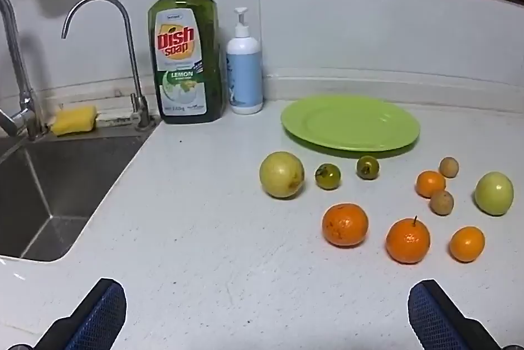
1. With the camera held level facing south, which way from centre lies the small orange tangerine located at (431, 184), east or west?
west
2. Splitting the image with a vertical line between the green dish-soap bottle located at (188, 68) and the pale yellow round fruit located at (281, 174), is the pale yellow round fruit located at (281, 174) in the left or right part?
right
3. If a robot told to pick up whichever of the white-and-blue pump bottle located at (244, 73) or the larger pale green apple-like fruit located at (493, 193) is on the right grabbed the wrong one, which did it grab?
the white-and-blue pump bottle
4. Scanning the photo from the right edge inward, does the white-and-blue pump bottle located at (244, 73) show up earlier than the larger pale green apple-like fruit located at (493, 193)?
no
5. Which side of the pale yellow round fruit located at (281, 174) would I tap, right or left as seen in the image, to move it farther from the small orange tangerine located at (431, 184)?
right
